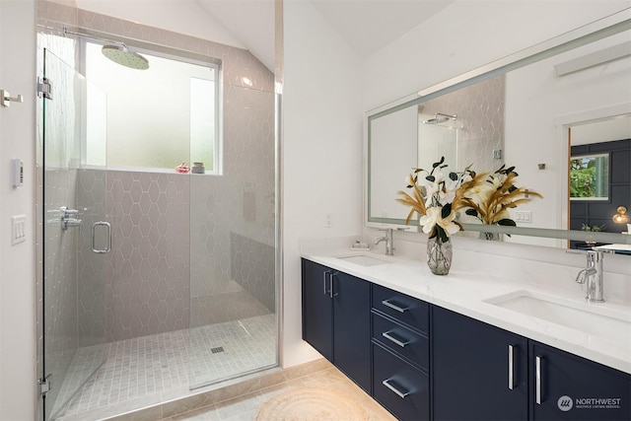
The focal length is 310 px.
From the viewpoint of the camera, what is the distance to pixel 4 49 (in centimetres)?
132

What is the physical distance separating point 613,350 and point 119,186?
310 centimetres

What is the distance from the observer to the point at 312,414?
1.88 meters

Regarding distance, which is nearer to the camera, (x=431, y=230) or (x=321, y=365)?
(x=431, y=230)

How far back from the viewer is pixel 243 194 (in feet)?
7.51

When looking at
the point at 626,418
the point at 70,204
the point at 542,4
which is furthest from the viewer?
the point at 70,204

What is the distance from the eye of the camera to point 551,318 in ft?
4.26

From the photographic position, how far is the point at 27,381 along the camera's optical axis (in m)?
1.52

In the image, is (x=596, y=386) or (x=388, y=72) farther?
(x=388, y=72)

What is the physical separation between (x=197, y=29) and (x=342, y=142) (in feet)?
5.75

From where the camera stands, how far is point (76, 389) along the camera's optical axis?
1.99m

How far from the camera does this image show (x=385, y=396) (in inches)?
63.1

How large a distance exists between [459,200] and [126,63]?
2.72 m

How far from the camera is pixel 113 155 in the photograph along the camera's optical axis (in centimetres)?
269

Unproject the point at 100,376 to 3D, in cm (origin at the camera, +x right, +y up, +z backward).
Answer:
(-152, -117, -219)

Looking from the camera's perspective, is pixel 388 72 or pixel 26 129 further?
pixel 388 72

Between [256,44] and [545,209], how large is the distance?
105 inches

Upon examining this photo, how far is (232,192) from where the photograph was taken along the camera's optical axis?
7.39 feet

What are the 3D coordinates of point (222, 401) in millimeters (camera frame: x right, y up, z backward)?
(-611, -1255, -2037)

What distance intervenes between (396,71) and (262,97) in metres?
1.01

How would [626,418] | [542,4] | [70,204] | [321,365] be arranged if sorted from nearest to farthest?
[626,418] < [542,4] < [70,204] < [321,365]

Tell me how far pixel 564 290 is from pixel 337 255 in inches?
51.7

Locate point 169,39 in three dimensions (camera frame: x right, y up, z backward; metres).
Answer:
(-1.31, 1.52, -2.77)
